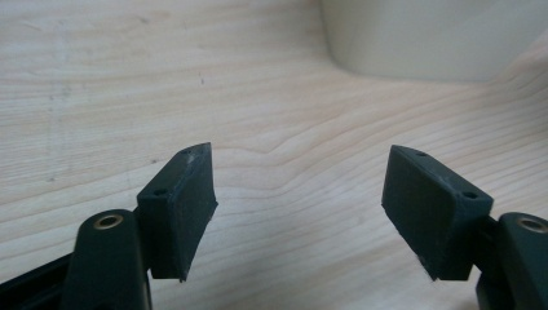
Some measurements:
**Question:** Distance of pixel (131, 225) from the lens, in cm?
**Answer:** 6.6 centimetres

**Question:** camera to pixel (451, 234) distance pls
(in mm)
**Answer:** 72 millimetres

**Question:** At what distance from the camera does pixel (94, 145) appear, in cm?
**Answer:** 16.9 centimetres

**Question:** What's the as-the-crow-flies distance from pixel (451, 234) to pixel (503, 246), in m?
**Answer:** 0.011 metres

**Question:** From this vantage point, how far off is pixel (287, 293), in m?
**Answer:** 0.133 metres

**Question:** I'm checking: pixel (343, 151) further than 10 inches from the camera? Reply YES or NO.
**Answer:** NO

